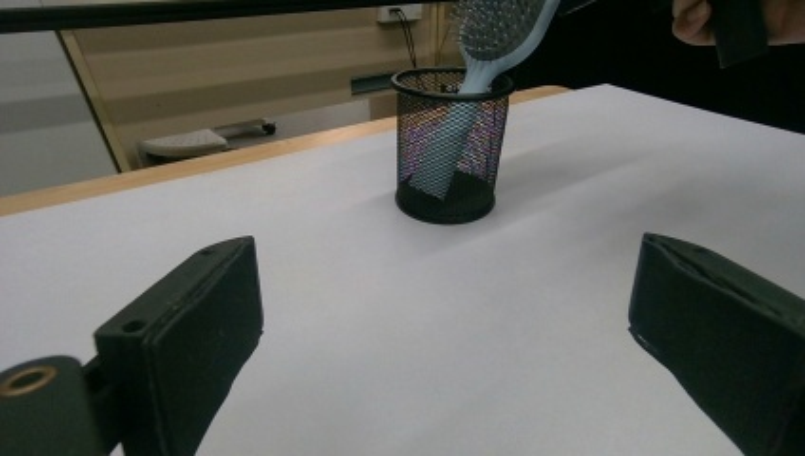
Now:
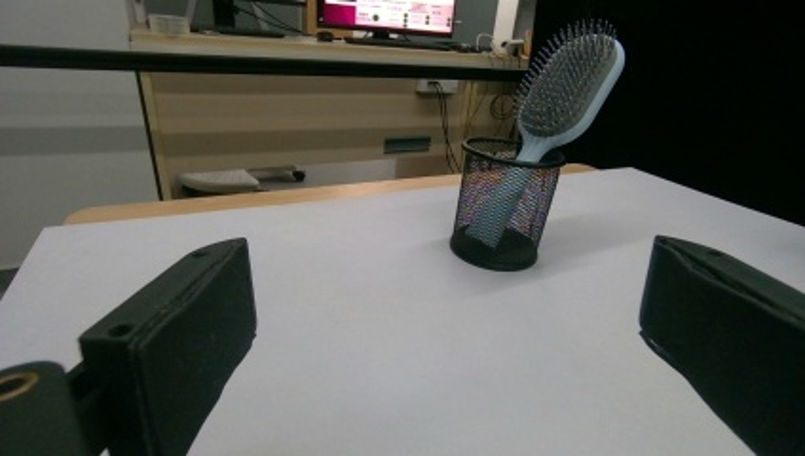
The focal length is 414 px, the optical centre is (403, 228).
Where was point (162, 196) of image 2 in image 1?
[120, 168]
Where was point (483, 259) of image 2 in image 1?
[431, 212]
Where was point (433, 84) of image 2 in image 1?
[395, 12]
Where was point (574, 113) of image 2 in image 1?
[521, 26]
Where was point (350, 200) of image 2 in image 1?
[288, 157]
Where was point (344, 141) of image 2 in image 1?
[307, 86]
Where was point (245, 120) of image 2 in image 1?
[195, 75]
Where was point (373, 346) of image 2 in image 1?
[295, 336]
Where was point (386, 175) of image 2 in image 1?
[360, 118]
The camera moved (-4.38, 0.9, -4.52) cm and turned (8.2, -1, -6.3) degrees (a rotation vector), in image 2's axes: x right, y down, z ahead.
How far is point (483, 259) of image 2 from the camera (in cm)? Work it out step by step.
Same point in image 1: (431, 212)
Lens distortion: small
Corrected for the turn = (431, 212) rotated by (-8.2, 1, 6.3) degrees = (437, 275)
Shift in x = 437 - 483 = -46 px
Pixels from centre = 437 - 403 = 34 px
Depth = (focal length * move right - pixels from centre * move ahead) / shift = (414 * (-4.38) - 34 * (-4.52)) / (-46) = (-1813.32 - (-153.68)) / (-46) = -1659.64 / (-46) = 36.1 cm
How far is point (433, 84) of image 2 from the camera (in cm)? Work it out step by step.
Same point in image 1: (395, 12)
Lens distortion: small
Corrected for the turn = (395, 12) rotated by (-8.2, 1, 6.3) degrees = (422, 83)
Shift in x = 422 - 433 = -11 px
Pixels from centre = 422 - 403 = 19 px
Depth = (focal length * move right - pixels from centre * move ahead) / shift = (414 * (-4.38) - 19 * (-4.52)) / (-11) = (-1813.32 - (-85.88)) / (-11) = -1727.44 / (-11) = 157.0 cm
